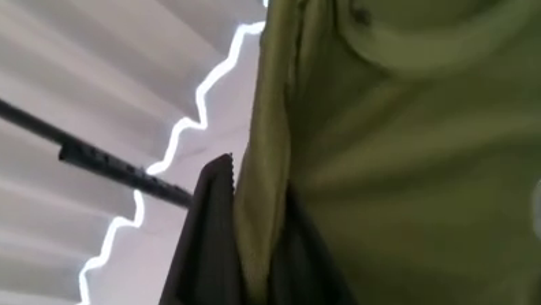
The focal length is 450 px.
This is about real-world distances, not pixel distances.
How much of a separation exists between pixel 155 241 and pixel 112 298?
0.858 feet

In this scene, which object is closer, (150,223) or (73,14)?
(73,14)

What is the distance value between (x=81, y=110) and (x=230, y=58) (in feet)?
1.823

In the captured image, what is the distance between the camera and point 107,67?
130.1cm

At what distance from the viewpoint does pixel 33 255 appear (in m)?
1.393

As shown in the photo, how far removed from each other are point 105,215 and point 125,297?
0.970ft

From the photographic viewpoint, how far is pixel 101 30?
124.7cm

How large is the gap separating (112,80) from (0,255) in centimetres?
67.4

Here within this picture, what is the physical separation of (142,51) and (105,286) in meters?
0.830

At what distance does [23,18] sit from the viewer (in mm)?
1081

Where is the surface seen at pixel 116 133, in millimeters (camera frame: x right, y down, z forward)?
(-508, -64, 1425)

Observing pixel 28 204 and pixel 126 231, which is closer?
pixel 28 204

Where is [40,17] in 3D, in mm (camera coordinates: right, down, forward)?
(-601, -357, 1110)

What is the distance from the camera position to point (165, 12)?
135.6 centimetres

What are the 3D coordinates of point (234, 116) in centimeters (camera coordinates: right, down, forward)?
(-12.3, -11.7, 149.1)

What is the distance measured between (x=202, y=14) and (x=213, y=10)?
0.146 ft

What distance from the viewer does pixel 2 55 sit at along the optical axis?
1.079 m

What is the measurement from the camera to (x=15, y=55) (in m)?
1.103

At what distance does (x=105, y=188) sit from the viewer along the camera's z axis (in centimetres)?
146.2

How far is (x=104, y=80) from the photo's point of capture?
131.4cm
